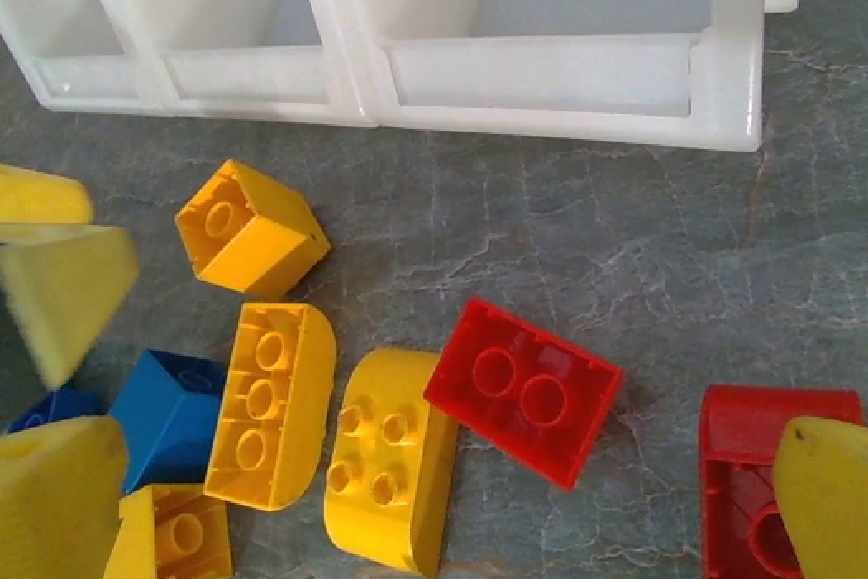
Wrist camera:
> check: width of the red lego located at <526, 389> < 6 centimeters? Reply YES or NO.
YES
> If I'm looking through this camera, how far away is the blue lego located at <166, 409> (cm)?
Approx. 22.0 centimeters
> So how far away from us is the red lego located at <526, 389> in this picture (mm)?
Approx. 168 millimeters
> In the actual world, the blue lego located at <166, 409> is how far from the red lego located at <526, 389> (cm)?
Approx. 13.0 centimeters
